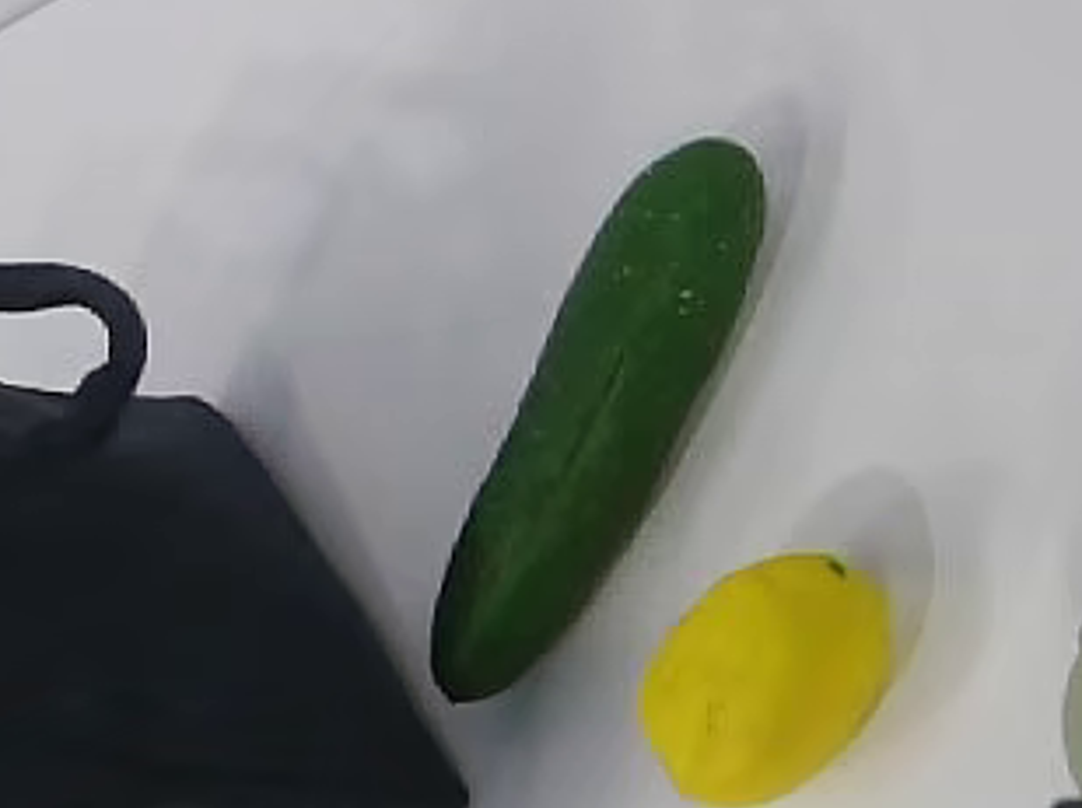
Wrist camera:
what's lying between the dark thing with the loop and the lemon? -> a cucumber
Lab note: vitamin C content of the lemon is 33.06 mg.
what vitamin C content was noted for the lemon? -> 33.06 mg
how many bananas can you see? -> none
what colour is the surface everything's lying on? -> white or light grey
I need the width of the lemon at <768, 680>. [m] Round it. Format: JSON -> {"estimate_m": 0.07}
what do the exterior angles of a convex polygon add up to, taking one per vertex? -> They always add up to 360 degrees.
